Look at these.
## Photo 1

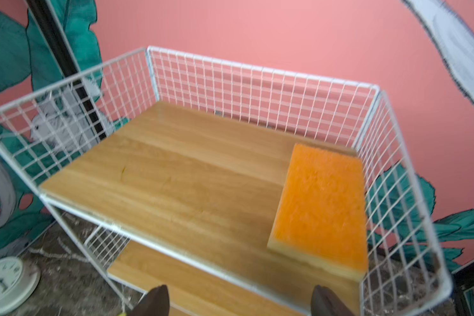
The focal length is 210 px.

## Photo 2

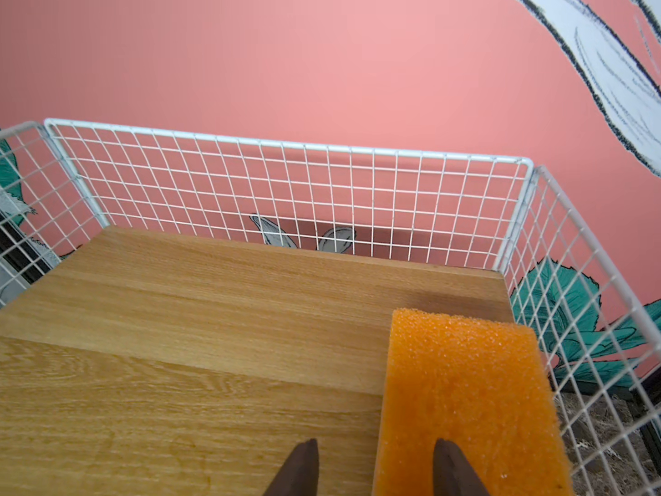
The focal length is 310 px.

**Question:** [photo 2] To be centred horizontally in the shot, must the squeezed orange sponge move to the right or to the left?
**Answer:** left

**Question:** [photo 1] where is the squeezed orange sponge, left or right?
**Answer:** right

